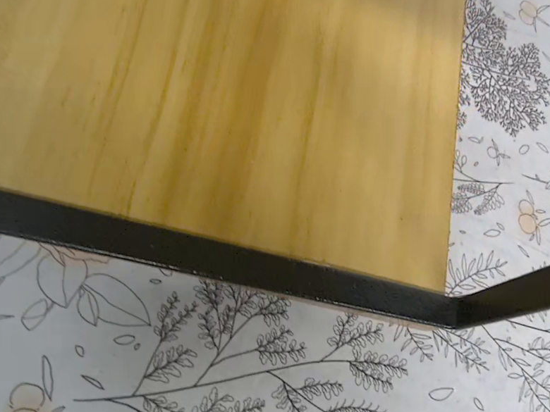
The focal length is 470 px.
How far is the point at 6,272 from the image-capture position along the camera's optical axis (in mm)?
163

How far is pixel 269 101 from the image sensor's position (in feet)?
0.645

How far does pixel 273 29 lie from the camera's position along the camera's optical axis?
0.209 m

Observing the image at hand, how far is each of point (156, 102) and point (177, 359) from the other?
87mm

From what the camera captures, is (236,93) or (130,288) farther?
(236,93)

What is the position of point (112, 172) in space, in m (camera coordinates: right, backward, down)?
(-0.054, -0.172, -0.009)

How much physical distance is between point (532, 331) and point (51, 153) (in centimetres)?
20.4

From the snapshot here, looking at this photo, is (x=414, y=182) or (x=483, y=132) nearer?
(x=414, y=182)

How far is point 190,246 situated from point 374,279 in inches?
2.70

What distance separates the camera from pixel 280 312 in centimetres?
17.9

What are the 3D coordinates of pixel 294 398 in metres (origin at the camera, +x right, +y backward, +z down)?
(0.008, -0.168, 0.067)

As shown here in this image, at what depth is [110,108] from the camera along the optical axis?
0.590 feet

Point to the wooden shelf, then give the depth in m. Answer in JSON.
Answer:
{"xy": [190, 45], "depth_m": 0.197}

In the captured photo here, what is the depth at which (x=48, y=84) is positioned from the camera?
0.178 metres

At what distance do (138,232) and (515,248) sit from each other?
16.6cm

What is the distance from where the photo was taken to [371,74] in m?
0.213

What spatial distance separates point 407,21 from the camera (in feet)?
0.748

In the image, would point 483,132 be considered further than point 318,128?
Yes
